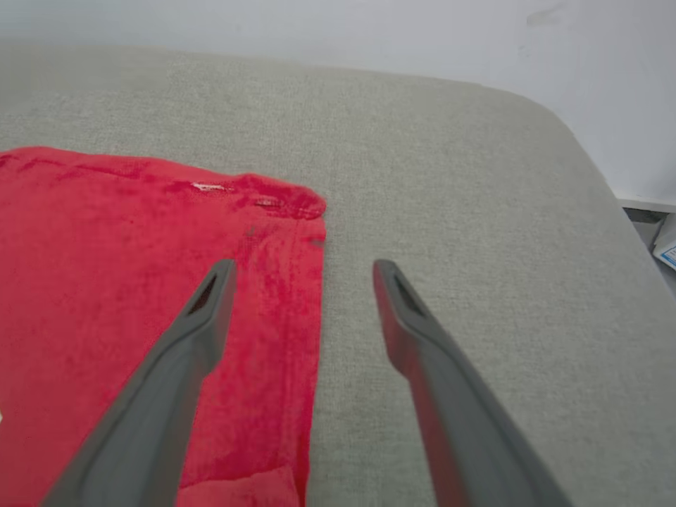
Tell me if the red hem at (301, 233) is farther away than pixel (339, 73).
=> no
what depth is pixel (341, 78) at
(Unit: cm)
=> 34.3
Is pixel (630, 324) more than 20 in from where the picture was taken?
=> no
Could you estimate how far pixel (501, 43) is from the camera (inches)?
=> 19.8
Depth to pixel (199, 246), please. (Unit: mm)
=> 192
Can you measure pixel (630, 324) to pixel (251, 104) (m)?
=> 0.314
